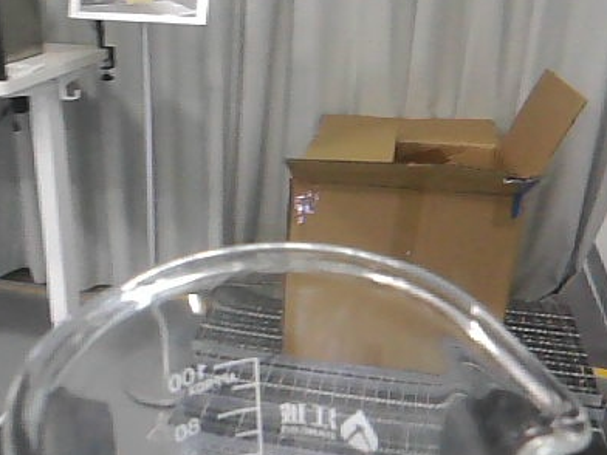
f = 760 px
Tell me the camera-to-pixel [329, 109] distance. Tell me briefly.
That's 230 centimeters.
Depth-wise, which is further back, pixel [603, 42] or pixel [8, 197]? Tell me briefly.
Pixel [8, 197] is the farther one.
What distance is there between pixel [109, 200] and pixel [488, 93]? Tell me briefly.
roughly 118 centimeters
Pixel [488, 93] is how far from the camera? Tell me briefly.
I'd say 220 centimeters.
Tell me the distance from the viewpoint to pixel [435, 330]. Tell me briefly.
About 12 centimeters.
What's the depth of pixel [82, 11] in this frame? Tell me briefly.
The depth is 167 centimeters.
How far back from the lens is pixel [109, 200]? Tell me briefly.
Estimated at 239 centimeters.
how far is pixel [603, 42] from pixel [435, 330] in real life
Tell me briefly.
About 209 centimeters, straight-line.
